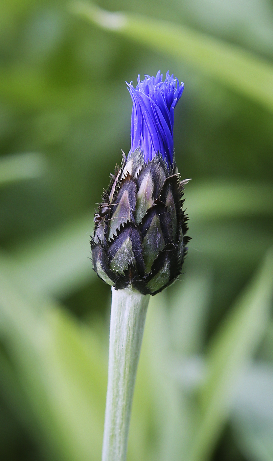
The z-distance from the camera to the cornflower bud seen at [144, 198] is 11 centimeters.
The overall length of the cornflower bud seen at [144, 198] works out to 3 centimeters.
